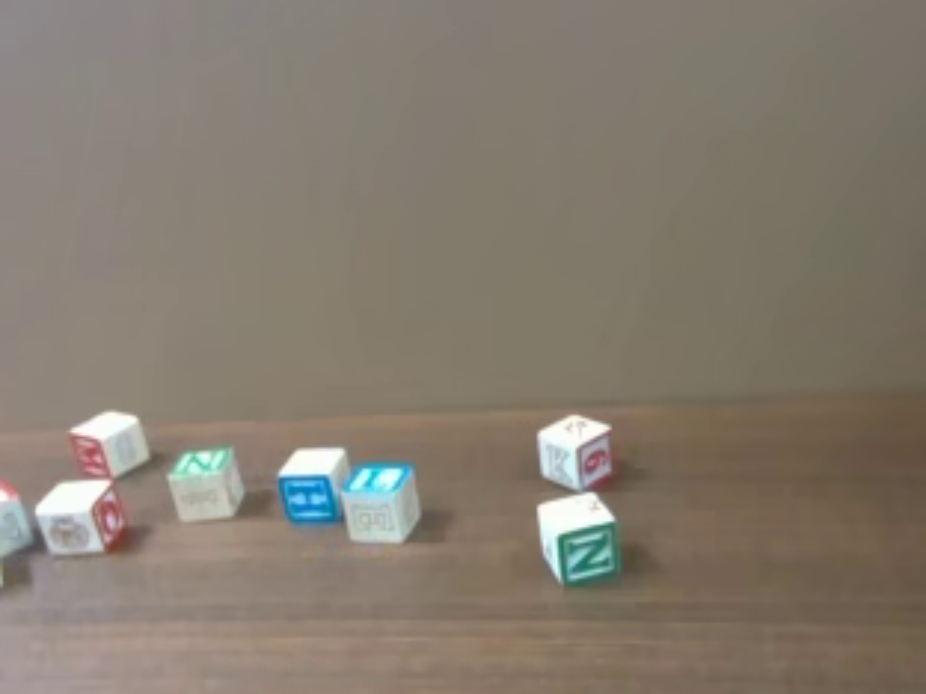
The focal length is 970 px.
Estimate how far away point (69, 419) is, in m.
0.689
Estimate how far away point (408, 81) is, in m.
0.569
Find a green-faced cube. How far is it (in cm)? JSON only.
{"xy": [577, 523], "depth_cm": 44.9}
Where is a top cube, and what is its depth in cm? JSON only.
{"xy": [577, 443], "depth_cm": 52.6}
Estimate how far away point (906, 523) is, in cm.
48.0
